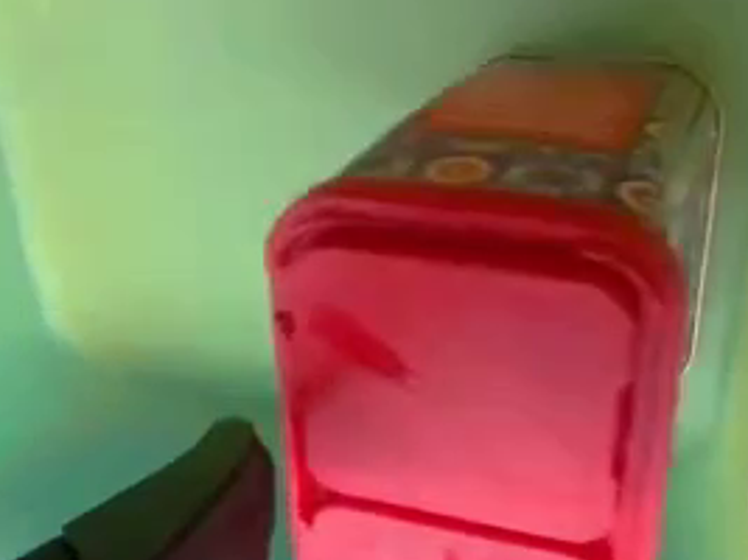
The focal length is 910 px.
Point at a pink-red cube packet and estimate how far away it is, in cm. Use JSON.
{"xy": [477, 401], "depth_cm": 10.5}
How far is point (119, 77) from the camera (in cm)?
20.4
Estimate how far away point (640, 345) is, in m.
0.095
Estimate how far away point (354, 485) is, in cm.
11.7
